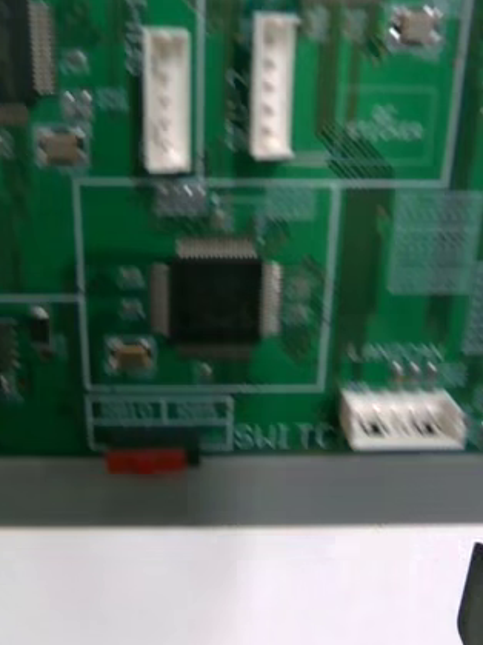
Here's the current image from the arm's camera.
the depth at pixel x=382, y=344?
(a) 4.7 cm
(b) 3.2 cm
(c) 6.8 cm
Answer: c
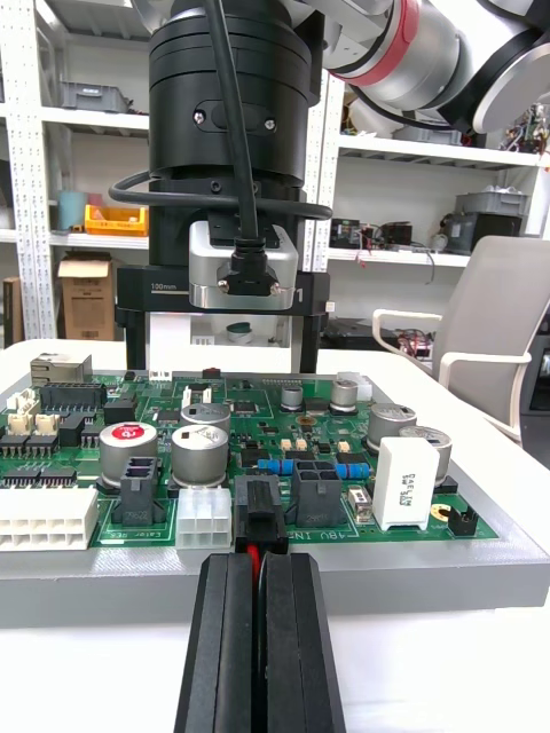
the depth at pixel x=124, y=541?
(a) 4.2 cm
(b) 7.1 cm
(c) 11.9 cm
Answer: c
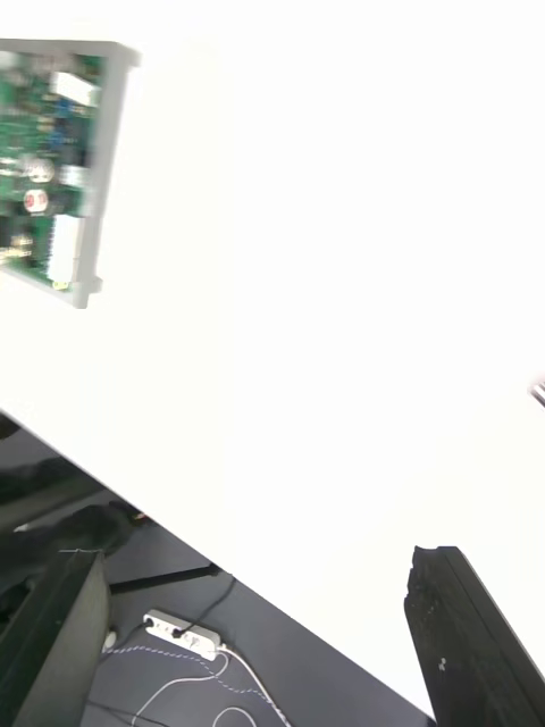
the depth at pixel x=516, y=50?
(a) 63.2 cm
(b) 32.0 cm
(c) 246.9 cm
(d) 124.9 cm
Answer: b
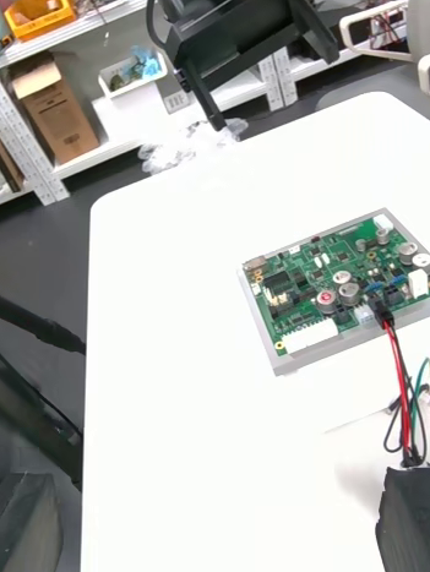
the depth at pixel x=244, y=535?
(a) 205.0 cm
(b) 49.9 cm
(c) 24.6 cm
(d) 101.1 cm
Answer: b
